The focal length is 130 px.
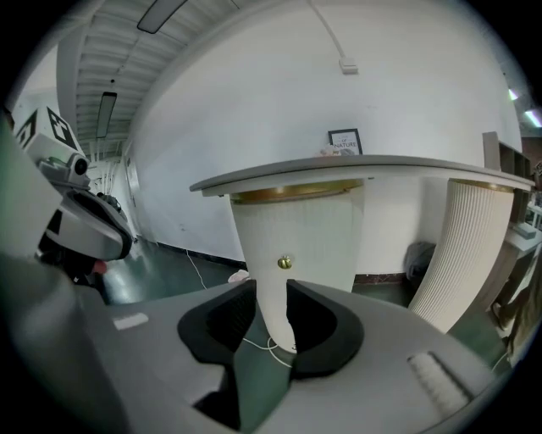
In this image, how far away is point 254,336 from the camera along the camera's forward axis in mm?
523

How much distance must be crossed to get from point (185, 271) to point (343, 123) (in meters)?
1.86

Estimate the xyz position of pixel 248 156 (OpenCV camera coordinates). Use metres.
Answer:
(-0.152, -0.397, 0.778)

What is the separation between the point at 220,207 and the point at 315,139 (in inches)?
33.05

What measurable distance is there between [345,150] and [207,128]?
987mm

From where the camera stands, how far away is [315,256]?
0.23m

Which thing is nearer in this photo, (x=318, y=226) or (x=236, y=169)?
(x=318, y=226)

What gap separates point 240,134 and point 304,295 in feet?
3.06

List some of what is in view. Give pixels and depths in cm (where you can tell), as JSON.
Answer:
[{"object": "small brass knob", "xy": [284, 263], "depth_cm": 22.9}, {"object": "curved white tabletop", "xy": [356, 166]}]

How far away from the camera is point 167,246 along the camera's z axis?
177.0 cm

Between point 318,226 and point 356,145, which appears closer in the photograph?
point 318,226

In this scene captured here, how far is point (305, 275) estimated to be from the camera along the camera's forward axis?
0.24 meters

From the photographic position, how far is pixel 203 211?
1.11 meters

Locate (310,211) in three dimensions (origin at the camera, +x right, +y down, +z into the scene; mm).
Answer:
(61, -10, 200)

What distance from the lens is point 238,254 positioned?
3.643 ft

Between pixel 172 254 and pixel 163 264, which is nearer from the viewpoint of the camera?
pixel 163 264

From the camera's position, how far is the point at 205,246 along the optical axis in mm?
1284

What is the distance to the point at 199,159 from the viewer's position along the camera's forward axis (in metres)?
0.94
